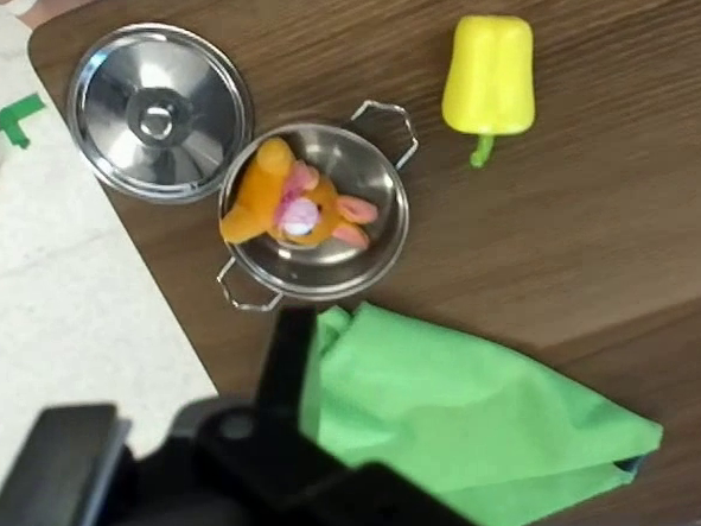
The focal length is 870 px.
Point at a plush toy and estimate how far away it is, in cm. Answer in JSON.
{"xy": [287, 203], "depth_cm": 44.2}
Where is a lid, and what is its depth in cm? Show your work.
Pixel: (160, 111)
Endpoints: (81, 62), (229, 161)
Apparent size = √((229 - 81)² + (161 - 62)²) = 178 px
True size ≈ 9.1 cm
Depth = focal length × true size / apparent size = 870 × 9.1 / 178 = 44.5 cm
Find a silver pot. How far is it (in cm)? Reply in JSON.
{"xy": [319, 274], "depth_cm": 49.8}
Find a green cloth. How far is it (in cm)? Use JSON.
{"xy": [429, 401], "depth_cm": 52.7}
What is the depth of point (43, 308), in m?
1.327
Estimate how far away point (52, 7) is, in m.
1.082
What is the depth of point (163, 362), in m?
1.369
